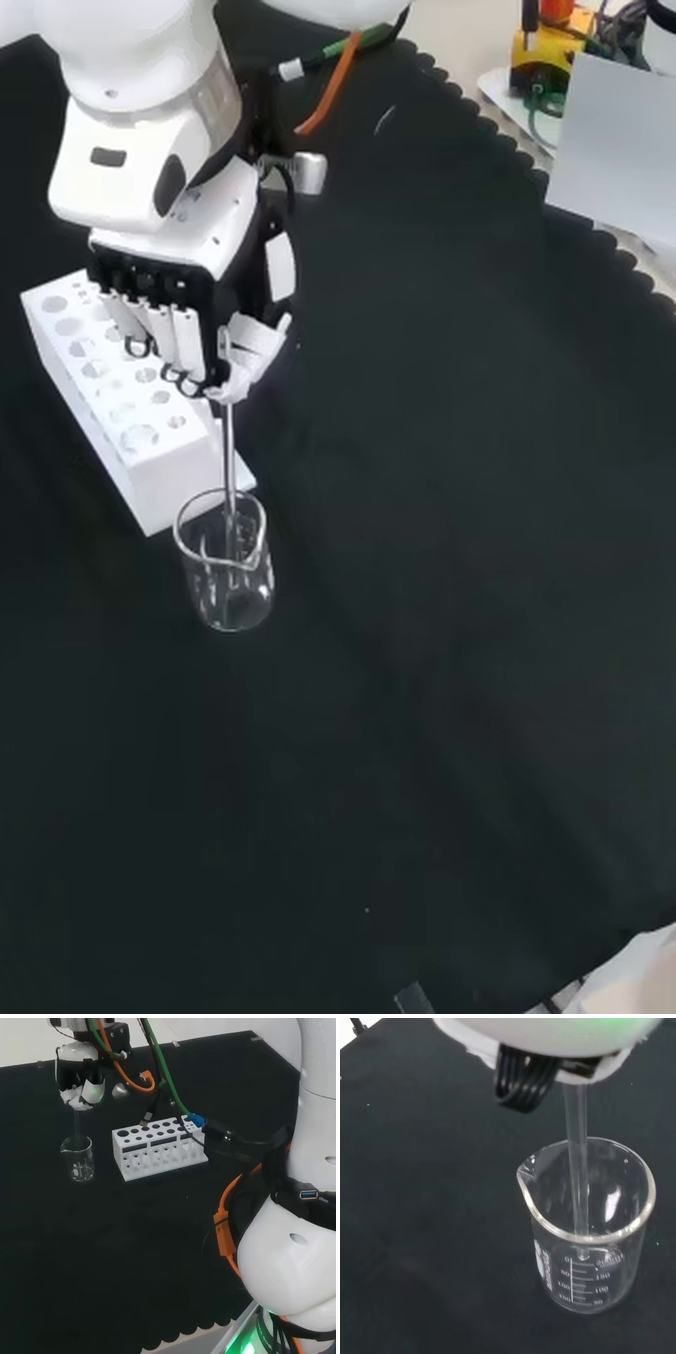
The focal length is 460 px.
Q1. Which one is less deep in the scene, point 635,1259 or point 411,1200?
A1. Point 635,1259, it seems.

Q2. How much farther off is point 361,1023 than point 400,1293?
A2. Approximately 29.6 in.

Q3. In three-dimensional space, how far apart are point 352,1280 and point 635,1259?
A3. 7.7 in

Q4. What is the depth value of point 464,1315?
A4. Somewhere near 12.1 in.

